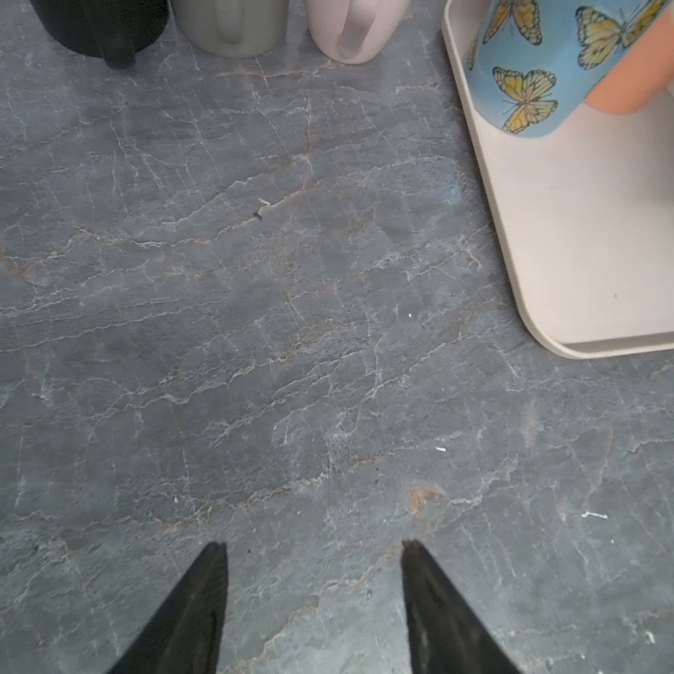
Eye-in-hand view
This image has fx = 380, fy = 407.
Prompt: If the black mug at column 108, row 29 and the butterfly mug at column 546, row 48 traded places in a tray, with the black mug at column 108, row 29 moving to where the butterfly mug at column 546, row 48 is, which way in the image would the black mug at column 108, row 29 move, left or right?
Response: right

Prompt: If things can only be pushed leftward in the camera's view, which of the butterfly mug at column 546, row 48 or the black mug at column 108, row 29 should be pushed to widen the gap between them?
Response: the black mug

